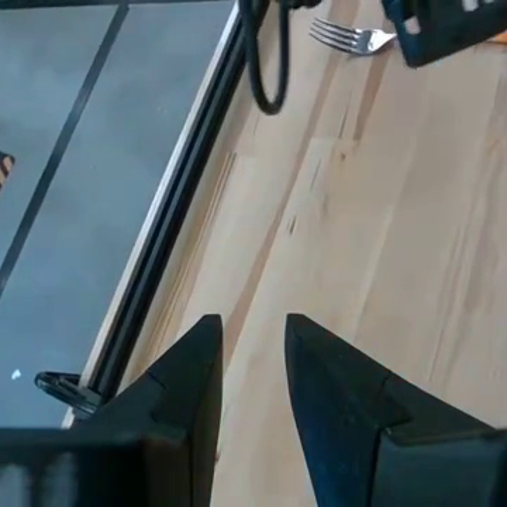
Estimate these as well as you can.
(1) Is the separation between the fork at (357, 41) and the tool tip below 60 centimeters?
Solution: Yes
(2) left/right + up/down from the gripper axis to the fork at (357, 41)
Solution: 11.7 centimeters to the right, 10.0 centimeters up
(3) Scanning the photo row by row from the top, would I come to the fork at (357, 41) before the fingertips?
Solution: Yes
